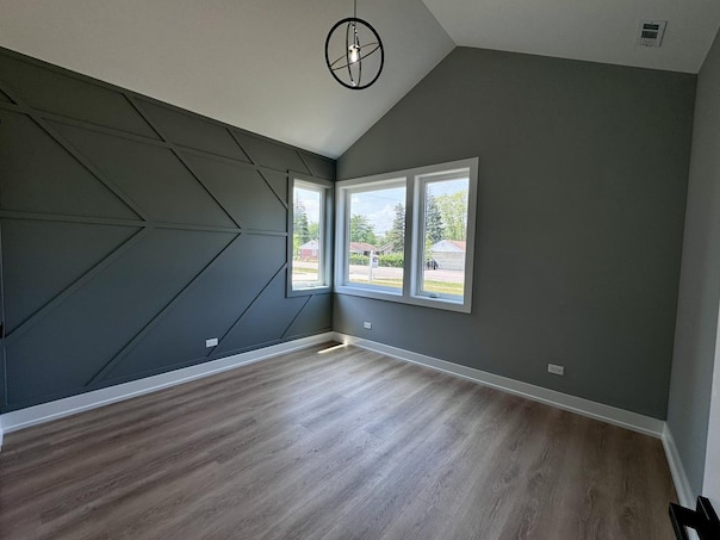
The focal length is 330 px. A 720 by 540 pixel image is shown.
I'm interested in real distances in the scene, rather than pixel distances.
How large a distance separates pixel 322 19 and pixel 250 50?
0.69m

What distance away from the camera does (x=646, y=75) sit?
8.53 feet

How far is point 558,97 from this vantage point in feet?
9.88

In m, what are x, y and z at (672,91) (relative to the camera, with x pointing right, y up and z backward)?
(2.46, 1.41, -2.51)

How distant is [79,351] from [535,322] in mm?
4155

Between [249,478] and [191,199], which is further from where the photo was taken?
[191,199]

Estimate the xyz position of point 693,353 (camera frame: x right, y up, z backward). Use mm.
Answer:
(2095, -525, -2004)

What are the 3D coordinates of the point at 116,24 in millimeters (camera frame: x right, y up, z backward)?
(-1792, 1808, -2444)

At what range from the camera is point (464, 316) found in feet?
12.1

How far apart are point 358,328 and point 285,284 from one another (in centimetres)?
123

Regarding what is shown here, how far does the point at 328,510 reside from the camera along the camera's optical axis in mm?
1841

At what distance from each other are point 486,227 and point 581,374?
1.67 meters

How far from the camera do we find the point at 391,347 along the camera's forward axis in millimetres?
4360

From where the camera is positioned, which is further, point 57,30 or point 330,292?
point 330,292

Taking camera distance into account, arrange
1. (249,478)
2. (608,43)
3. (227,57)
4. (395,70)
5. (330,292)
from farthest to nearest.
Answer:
(330,292) > (395,70) > (227,57) > (608,43) > (249,478)

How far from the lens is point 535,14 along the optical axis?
2544mm

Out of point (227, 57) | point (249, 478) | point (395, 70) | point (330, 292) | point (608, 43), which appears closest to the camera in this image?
point (249, 478)

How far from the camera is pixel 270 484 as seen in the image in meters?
2.03

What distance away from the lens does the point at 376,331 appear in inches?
179

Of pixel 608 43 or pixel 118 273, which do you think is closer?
pixel 608 43

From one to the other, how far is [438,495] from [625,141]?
3.12m

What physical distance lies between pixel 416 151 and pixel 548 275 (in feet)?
6.92

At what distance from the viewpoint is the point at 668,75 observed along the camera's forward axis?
2522 mm
